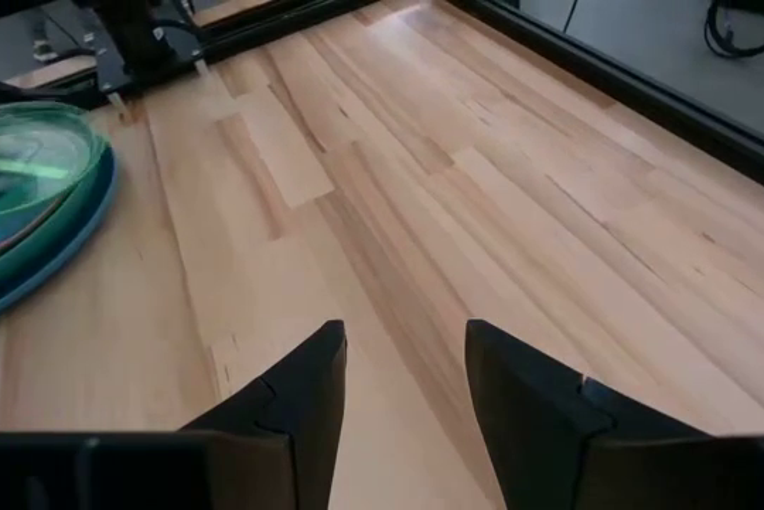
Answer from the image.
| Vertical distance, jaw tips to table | 0.15 m |
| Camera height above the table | 0.25 m |
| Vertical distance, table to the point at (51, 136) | 0.03 m |
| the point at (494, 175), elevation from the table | 0.00 m |
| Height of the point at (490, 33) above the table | 0.00 m |
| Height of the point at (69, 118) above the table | 0.04 m |
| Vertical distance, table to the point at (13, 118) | 0.04 m |
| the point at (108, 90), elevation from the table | 0.02 m |
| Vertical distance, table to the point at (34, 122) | 0.04 m |
